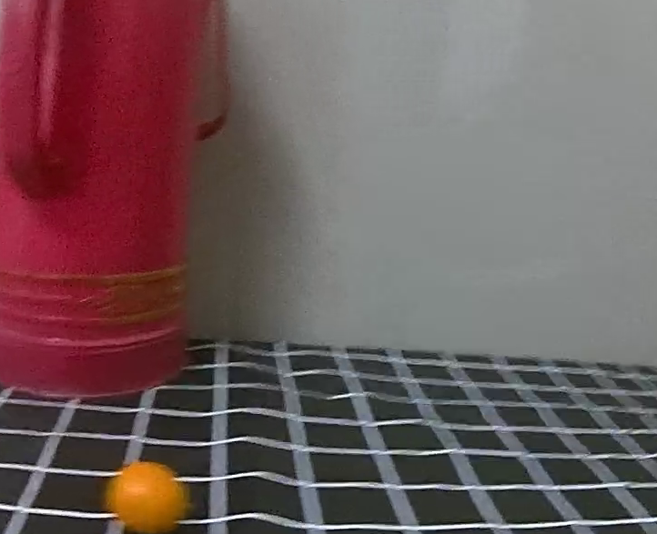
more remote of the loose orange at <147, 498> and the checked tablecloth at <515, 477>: the checked tablecloth
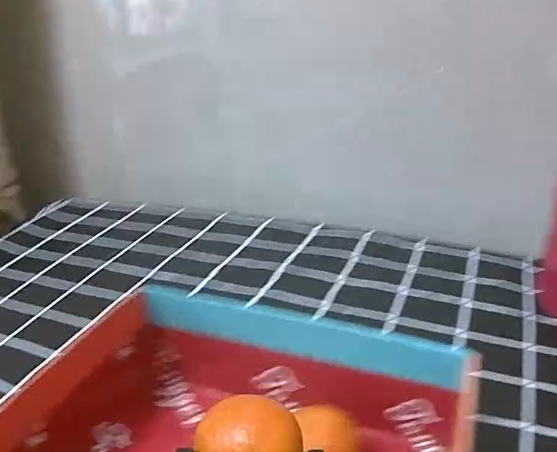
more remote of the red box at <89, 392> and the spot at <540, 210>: the spot at <540, 210>
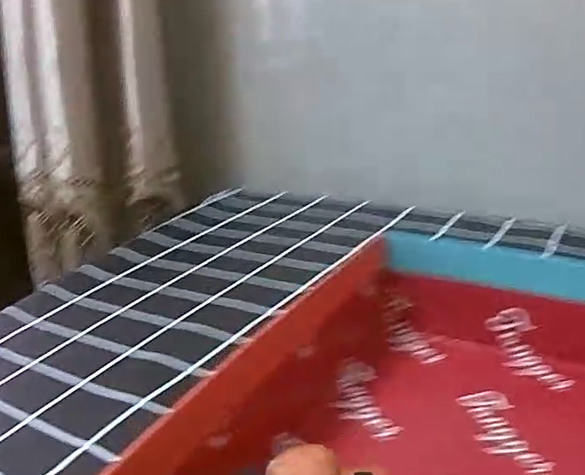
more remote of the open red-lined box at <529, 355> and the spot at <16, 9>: the spot at <16, 9>
